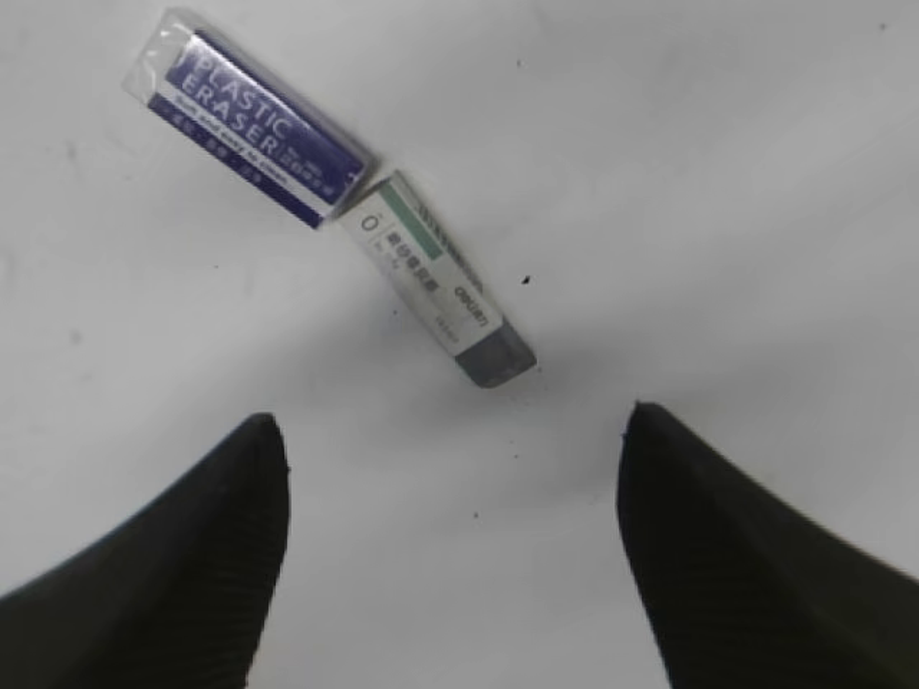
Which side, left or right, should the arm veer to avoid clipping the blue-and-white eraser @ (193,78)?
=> Right
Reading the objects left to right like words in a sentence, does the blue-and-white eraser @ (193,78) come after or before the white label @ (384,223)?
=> Before
